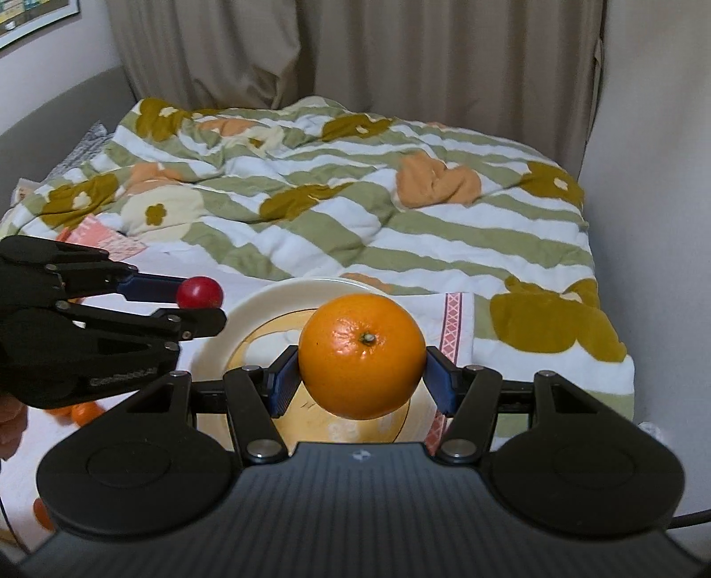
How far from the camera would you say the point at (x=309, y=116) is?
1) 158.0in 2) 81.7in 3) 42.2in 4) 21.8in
3)
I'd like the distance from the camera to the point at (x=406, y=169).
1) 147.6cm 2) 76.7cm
2)
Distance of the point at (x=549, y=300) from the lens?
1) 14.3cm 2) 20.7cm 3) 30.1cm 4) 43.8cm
4)
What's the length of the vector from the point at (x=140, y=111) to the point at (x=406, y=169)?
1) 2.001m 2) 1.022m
2)
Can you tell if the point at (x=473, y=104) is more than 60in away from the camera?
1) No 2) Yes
1)
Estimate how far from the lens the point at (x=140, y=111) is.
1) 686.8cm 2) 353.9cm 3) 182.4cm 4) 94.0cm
4)
